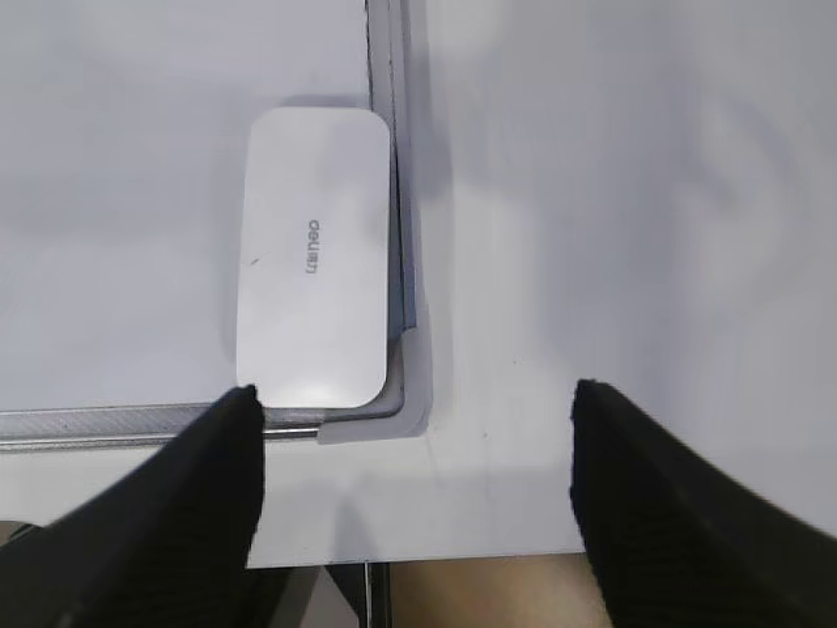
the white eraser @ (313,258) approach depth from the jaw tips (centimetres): 14.4
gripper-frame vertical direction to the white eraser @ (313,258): down
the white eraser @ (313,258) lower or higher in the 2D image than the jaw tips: higher
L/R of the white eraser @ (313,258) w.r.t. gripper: left
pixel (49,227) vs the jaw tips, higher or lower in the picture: higher
